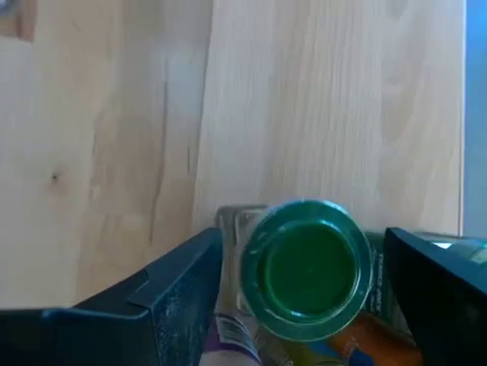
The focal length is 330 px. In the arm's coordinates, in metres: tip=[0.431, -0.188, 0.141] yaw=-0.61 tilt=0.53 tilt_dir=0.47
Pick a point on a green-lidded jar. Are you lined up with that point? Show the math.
Green-lidded jar: at (306, 257)
Going straight down, the gripper lands at: (305, 239)
Error right in the image ≈ -0.002 m
Error up in the image ≈ -0.005 m
Image right, in the arm's axes = (cos(yaw), sin(yaw)) = (cos(-0.61), sin(-0.61)) = (0.820, -0.573)
Image up, in the arm's axes = (-sin(yaw), cos(yaw)) = (0.573, 0.820)
Move = error right × image right + error up × image up = -0.002 × (0.820, -0.573) + (-0.005) × (0.573, 0.820) = (-0.005, -0.003) m
Target = tip + move = (0.431, -0.188) + (-0.005, -0.003) = (0.426, -0.191) m
Distance to move = √((-0.005)² + (-0.003)²) = 0.006 m
Lined up (within 0.02 m)? 0.006 < 0.02, so yes
